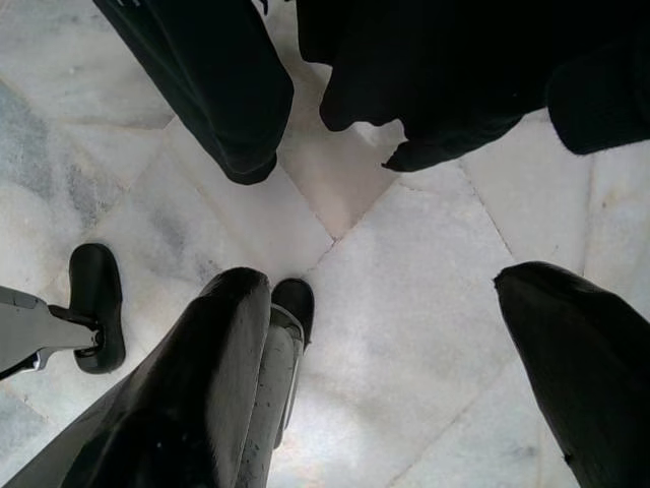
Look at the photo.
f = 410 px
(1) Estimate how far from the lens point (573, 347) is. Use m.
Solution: 0.072
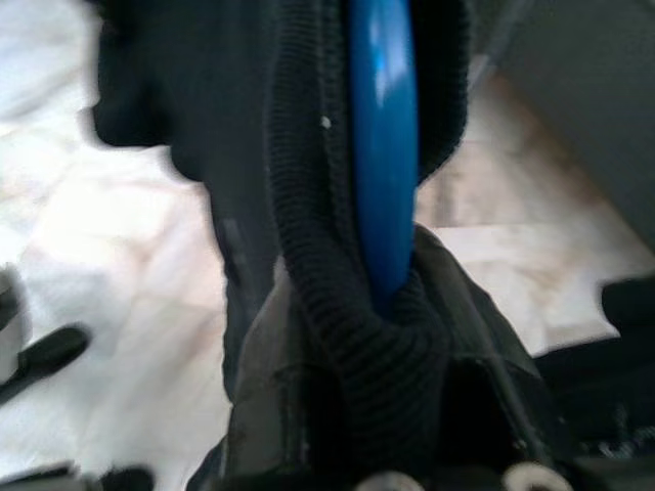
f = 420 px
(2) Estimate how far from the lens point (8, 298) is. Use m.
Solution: 0.525
